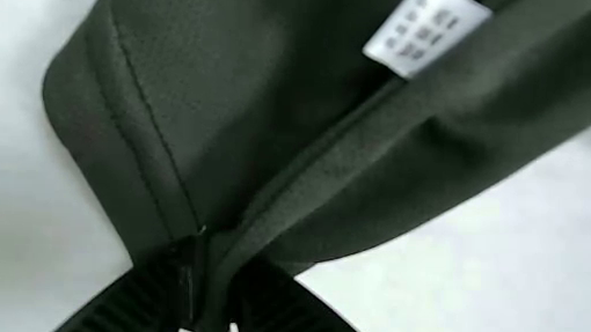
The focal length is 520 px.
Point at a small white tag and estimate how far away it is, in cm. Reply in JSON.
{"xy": [433, 17], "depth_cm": 9.8}
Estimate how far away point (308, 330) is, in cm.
9.8
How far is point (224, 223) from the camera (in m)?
0.123
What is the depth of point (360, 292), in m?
0.138
